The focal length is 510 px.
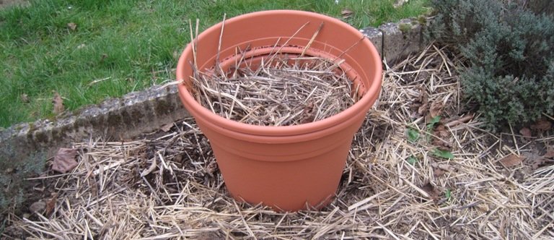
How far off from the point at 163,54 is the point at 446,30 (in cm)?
179

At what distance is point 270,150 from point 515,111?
1495 millimetres

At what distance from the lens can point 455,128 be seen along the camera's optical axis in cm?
291

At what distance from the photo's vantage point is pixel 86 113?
2758mm

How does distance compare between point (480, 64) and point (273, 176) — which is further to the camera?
point (480, 64)

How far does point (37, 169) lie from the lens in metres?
2.54

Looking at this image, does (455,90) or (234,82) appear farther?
(455,90)

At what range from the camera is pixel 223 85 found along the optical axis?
7.79 ft

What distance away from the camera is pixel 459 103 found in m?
3.01

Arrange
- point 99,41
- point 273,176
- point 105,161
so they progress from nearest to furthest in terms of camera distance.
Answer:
point 273,176
point 105,161
point 99,41

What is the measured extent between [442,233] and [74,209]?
1797 millimetres

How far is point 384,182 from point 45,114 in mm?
1938

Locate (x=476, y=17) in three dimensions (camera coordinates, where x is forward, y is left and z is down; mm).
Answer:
(2945, -1158, -593)

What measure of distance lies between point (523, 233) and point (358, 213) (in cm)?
79

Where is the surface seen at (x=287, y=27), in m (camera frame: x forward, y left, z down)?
(2.54, -0.05, -0.46)

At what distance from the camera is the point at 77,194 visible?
8.45 ft

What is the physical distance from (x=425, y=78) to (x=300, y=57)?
105cm

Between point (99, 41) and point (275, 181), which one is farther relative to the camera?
point (99, 41)

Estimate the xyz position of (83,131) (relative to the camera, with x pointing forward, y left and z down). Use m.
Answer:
(2.77, 1.06, 0.06)

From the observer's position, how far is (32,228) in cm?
243

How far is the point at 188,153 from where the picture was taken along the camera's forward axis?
108 inches

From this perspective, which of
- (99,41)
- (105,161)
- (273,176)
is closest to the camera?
(273,176)

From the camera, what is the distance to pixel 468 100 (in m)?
2.98
